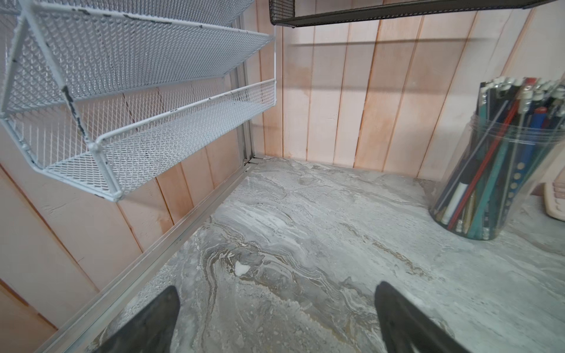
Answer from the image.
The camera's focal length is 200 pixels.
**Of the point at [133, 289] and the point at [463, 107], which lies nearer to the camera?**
the point at [133, 289]

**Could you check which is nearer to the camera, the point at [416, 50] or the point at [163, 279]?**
the point at [163, 279]

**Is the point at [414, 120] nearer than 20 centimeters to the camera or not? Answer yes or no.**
no

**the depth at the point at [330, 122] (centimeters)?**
approx. 45.9 centimeters

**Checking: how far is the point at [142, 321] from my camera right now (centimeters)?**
approx. 7.0 centimeters

